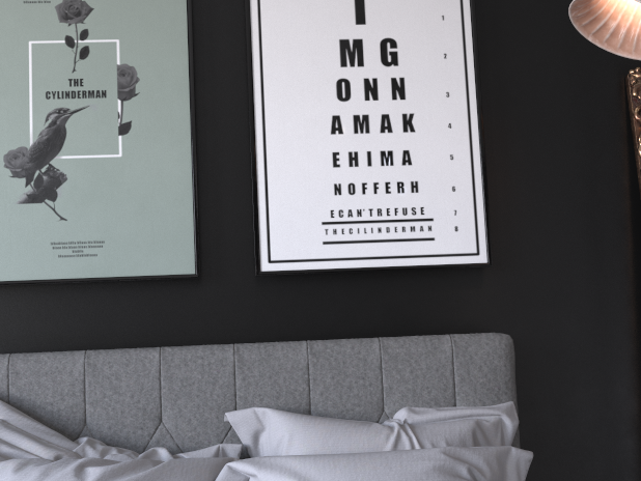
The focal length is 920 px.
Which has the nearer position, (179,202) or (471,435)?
(471,435)

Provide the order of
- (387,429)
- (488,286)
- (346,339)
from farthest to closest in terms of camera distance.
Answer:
1. (488,286)
2. (346,339)
3. (387,429)

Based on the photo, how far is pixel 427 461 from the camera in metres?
2.42

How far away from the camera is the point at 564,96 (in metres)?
3.23

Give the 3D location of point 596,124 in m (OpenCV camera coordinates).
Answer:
(0.96, -0.40, 3.23)

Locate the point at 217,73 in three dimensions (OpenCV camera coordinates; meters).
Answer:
(-0.35, -0.57, 3.12)

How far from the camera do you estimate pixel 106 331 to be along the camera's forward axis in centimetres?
298

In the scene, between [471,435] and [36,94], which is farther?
[36,94]

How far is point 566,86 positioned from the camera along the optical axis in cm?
324

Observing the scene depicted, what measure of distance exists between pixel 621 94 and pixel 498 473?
58.0 inches

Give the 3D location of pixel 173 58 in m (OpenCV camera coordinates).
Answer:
(-0.49, -0.61, 3.06)

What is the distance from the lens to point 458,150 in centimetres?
312

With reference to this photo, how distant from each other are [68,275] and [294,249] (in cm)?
73

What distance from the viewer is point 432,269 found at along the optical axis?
3056 mm

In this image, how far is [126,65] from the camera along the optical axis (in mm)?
3046

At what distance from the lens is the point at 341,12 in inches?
124

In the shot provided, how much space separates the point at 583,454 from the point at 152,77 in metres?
1.91

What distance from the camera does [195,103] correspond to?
122 inches

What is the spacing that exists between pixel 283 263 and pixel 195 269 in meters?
0.29

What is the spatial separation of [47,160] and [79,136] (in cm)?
13

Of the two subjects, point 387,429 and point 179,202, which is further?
point 179,202

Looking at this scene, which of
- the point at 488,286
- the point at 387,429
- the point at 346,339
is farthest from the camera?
the point at 488,286

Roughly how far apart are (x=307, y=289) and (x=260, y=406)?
1.45ft
